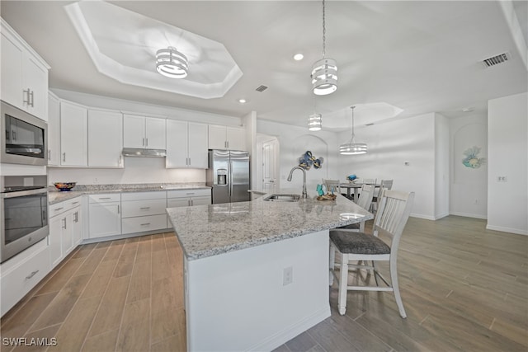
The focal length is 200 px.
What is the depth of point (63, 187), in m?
3.299
